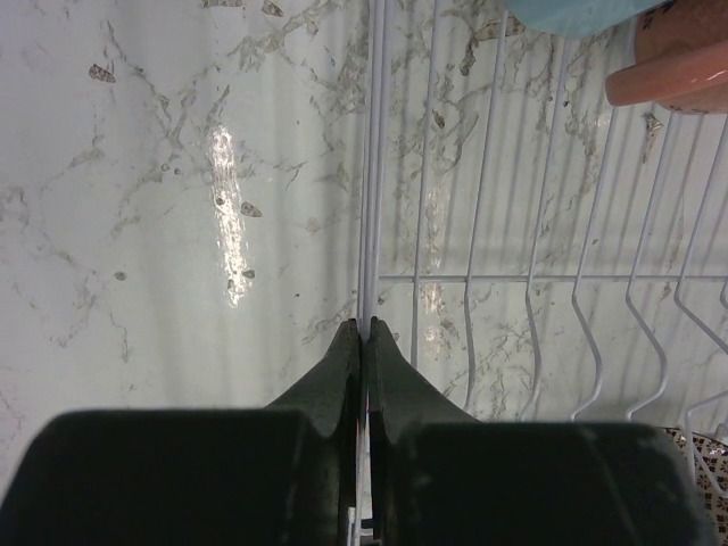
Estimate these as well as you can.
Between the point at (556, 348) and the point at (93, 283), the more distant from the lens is the point at (556, 348).
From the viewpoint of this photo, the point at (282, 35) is 7.7 in away.
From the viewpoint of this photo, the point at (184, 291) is 9.1 in away.
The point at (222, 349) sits 9.6 in from the camera.
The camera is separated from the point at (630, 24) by 8.4 in.
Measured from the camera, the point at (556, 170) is 9.2 in away.
